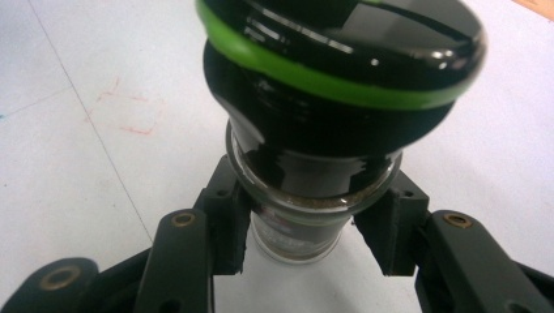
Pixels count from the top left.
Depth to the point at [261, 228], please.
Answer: Approximately 93 millimeters.
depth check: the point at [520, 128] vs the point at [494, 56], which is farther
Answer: The point at [494, 56] is the more distant one.
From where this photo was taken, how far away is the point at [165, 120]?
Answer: It's about 164 millimeters away.
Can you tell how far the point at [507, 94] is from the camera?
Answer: Approximately 172 millimeters.
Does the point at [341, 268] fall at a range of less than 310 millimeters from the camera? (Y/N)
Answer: Y
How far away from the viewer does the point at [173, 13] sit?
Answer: 210 millimeters.
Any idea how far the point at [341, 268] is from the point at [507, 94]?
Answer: roughly 150 millimeters
